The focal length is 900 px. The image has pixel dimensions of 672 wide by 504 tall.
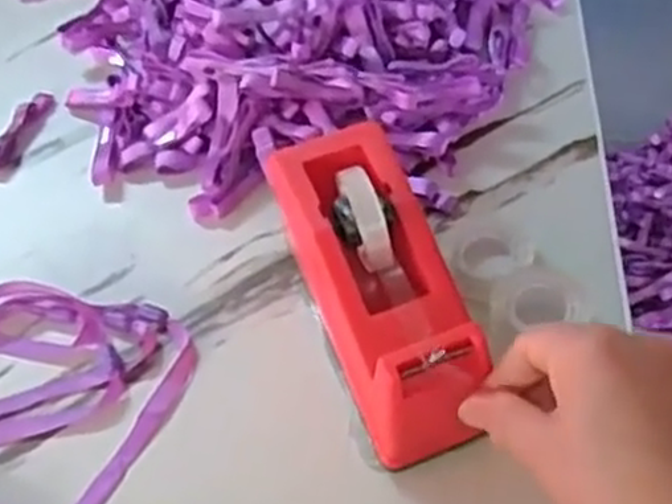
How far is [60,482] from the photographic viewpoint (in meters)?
0.416

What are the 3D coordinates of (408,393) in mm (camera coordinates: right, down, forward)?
(29, 56, 355)

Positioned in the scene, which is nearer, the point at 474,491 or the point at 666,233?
the point at 474,491

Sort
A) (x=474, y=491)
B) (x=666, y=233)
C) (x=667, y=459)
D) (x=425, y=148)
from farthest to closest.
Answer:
(x=666, y=233)
(x=425, y=148)
(x=474, y=491)
(x=667, y=459)

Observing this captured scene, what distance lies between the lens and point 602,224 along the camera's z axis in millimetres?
470

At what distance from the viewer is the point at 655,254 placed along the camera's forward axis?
2.875ft

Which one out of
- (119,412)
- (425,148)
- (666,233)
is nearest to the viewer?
(119,412)

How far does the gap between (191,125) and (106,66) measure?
0.384 ft

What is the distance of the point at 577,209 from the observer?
47.6cm

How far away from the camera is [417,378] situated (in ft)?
1.163

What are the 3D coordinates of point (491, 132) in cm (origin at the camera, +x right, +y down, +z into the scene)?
(9.2, -7.1, 52.9)

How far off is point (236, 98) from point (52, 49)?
17.9cm

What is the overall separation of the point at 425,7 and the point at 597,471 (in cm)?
34.3

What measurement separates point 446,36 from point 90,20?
24.6 cm

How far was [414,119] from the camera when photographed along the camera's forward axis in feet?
1.647

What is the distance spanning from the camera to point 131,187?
1.750 feet

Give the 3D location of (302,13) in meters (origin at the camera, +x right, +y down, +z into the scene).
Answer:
(-0.019, -0.141, 0.538)

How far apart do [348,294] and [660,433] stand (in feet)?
0.489

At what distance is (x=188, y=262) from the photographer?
1.611 feet

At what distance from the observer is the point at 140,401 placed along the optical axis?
44.0 centimetres

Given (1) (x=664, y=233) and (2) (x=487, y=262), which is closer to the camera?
(2) (x=487, y=262)

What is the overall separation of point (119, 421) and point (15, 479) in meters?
0.050

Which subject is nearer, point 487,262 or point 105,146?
point 487,262
